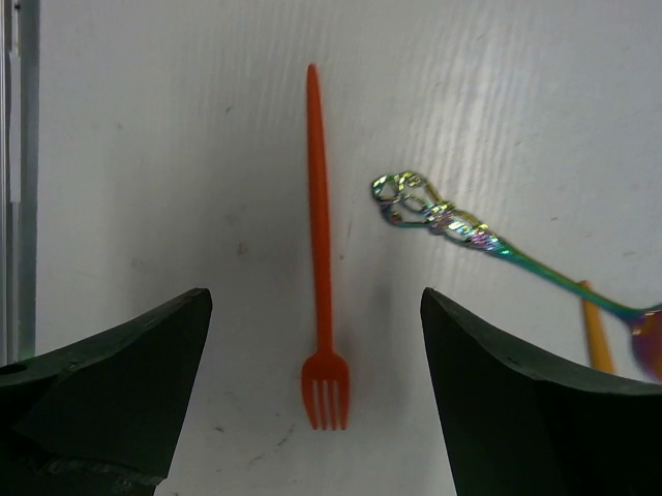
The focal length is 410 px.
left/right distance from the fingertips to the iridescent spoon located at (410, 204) right: 42 mm
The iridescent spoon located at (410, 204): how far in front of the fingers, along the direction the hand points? 54 mm
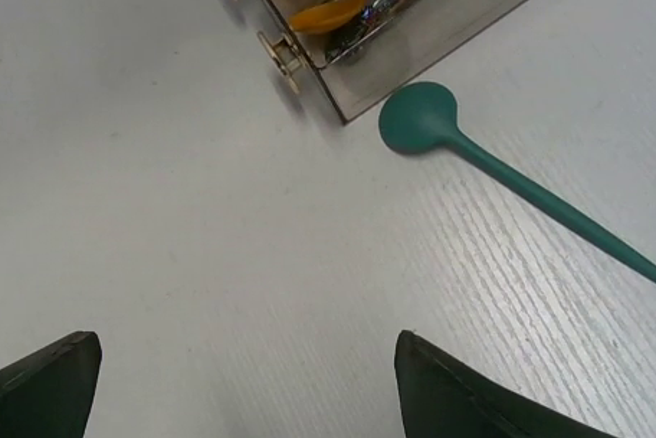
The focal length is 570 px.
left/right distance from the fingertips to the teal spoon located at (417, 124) right: 85 mm
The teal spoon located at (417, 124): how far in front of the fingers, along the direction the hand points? 178 mm
